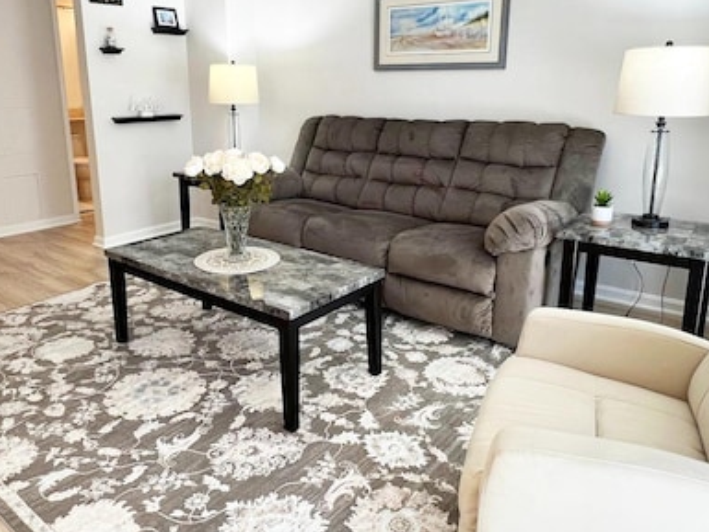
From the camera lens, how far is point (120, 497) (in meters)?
1.77

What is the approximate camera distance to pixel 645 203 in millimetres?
2975

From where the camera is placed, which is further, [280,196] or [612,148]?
[280,196]

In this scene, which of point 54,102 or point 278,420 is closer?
point 278,420

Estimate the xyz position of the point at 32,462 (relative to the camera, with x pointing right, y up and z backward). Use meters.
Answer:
(-1.07, -0.65, -1.91)

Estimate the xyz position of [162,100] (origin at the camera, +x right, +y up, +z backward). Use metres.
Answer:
(-1.55, 1.34, -4.45)

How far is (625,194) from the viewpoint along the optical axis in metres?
3.12

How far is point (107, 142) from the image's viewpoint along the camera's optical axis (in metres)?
4.14

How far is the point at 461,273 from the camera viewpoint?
2.64 m

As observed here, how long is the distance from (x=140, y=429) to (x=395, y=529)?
0.99m

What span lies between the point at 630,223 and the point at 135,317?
2505 millimetres

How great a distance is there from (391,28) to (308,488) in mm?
2885

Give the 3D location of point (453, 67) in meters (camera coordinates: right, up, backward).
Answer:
(0.61, 1.24, -3.47)

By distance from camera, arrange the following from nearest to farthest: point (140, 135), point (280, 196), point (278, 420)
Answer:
1. point (278, 420)
2. point (280, 196)
3. point (140, 135)

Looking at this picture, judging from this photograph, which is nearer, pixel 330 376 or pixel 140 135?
pixel 330 376

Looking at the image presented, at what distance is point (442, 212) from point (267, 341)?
122cm

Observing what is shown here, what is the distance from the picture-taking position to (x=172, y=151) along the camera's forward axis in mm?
4621

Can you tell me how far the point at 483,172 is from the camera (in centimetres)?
317

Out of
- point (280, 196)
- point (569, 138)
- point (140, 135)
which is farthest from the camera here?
point (140, 135)

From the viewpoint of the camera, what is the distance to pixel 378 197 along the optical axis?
349 cm

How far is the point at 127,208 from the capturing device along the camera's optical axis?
4.39 meters

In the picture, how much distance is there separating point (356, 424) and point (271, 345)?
2.39 ft

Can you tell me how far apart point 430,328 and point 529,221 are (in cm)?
77
